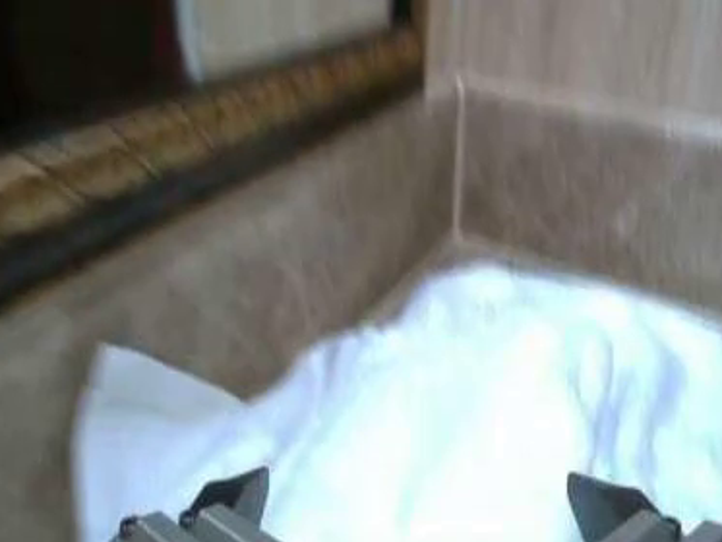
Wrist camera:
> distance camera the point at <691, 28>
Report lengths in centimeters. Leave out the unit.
49.4
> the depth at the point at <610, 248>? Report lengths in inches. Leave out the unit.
21.9
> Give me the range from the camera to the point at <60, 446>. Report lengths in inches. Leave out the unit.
10.8
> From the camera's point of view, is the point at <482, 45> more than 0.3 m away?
Yep.
